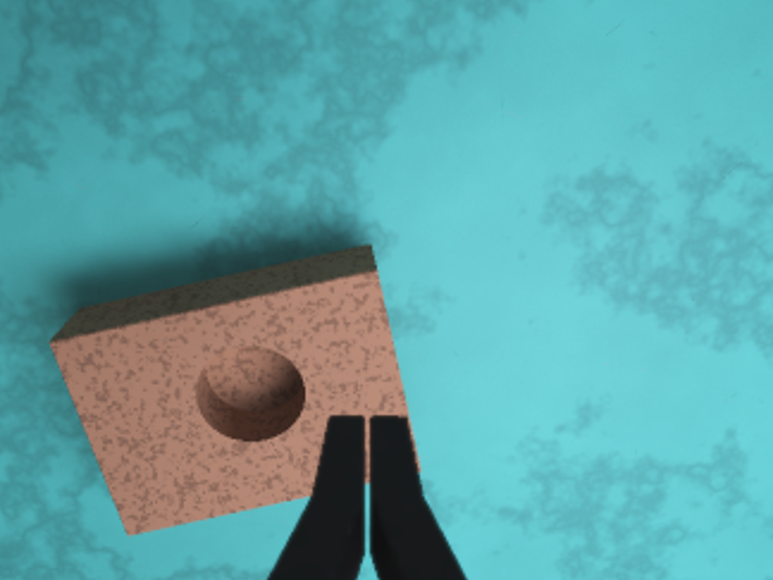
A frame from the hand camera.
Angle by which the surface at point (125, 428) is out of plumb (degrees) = 90
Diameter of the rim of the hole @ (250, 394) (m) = 0.037
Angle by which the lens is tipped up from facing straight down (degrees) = 23
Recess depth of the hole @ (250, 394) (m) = 0.018
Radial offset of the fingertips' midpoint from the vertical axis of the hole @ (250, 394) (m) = 0.047
